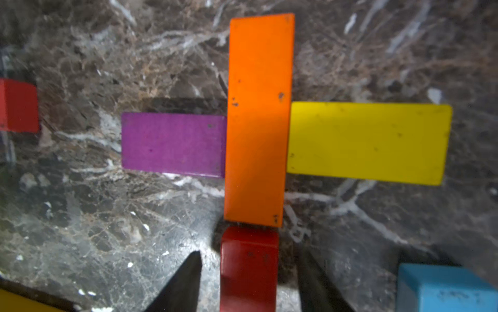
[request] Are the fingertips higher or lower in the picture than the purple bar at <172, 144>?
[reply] lower
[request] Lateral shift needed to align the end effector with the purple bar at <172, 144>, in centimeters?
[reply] left: 3.8 cm
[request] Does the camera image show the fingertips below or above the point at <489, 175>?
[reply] below
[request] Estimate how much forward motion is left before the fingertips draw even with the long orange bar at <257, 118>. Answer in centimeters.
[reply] approx. 1.7 cm
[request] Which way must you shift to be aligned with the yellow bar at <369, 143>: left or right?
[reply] right
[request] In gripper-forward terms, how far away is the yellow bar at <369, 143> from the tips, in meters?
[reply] approx. 0.006 m
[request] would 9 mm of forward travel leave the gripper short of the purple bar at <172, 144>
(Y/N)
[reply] Y
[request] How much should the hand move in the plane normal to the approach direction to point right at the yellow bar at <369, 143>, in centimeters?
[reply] right: 5.1 cm; up: 6.1 cm
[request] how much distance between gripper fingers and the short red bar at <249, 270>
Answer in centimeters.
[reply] approx. 0.9 cm
